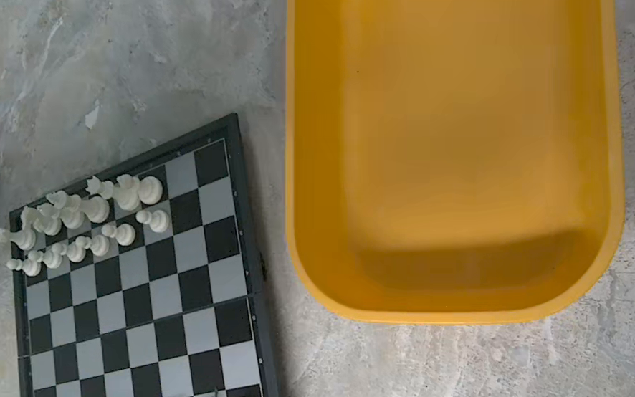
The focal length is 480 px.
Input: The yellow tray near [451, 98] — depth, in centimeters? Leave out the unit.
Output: 31.5
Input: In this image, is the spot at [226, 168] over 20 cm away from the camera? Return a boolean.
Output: True
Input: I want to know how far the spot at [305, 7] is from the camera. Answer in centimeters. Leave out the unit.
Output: 31.0
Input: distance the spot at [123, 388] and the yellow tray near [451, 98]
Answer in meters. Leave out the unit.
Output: 0.304
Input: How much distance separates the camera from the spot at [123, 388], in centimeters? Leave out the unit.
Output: 35.3
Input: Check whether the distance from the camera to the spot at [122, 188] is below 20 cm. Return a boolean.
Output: False
